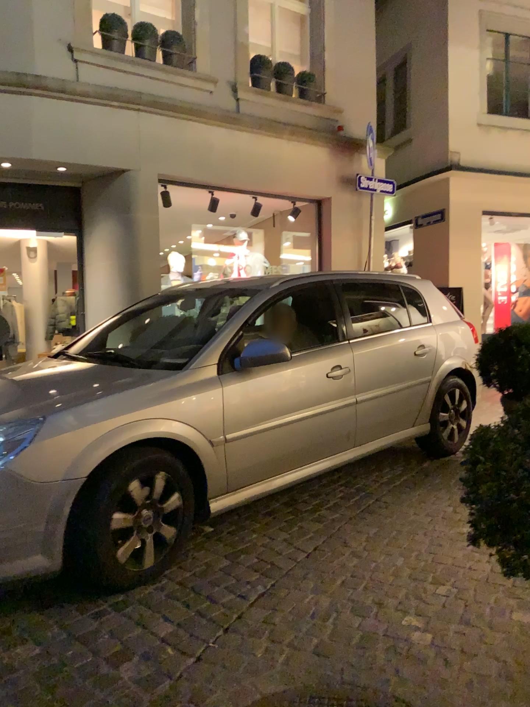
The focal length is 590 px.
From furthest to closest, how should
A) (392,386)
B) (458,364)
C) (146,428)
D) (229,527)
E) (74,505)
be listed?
(458,364) > (392,386) > (229,527) > (146,428) > (74,505)

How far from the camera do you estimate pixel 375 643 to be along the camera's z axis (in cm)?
213

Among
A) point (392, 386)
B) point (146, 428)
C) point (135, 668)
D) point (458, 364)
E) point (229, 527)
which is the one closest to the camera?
point (135, 668)

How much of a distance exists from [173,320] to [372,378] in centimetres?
134

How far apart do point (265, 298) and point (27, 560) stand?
179 cm

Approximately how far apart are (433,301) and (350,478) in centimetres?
173

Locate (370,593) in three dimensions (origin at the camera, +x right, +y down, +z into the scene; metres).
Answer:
(0.45, 1.05, 2.48)

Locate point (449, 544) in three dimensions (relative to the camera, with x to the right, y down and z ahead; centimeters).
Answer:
(93, 99, 293)

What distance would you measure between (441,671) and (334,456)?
1704 millimetres

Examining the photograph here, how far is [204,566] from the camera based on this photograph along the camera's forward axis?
2775 mm

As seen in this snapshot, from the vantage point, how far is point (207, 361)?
2975 millimetres

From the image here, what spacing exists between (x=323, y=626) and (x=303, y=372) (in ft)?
4.69

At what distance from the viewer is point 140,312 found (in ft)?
12.9

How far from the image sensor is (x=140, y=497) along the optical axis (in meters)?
2.62

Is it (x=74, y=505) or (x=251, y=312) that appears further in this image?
(x=251, y=312)

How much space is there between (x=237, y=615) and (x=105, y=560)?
62 cm

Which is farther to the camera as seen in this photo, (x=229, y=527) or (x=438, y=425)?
(x=438, y=425)

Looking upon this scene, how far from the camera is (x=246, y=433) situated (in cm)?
306

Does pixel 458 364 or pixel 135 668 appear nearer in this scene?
pixel 135 668

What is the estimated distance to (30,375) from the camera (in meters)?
2.94

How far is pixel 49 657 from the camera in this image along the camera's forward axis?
6.94ft

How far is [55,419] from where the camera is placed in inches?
96.6

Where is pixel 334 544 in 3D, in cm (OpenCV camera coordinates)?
(36, 101, 300)
